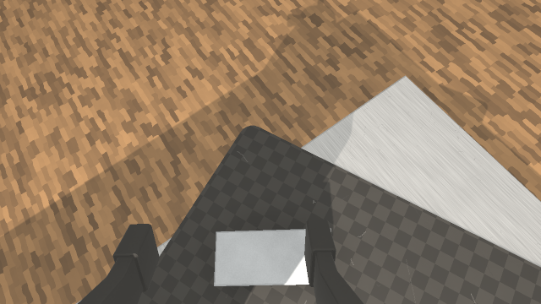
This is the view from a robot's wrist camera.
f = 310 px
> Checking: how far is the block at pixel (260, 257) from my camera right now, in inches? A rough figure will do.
10
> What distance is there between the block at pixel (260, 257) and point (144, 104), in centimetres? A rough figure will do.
121
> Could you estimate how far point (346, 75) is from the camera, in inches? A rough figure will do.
50
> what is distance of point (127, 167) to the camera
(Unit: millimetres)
1205
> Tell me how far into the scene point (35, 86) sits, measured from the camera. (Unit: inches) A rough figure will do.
54
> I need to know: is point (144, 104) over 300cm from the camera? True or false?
False.
